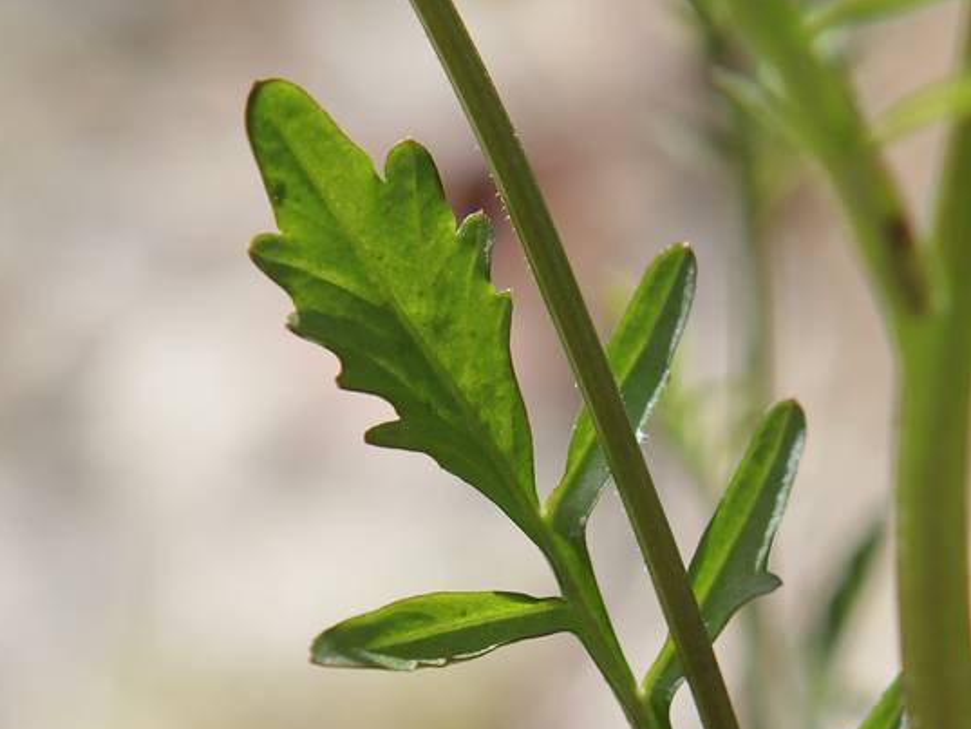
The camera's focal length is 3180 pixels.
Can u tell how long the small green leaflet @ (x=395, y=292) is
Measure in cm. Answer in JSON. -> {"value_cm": 1.9}
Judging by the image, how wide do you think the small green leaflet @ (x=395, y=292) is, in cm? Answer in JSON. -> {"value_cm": 0.8}
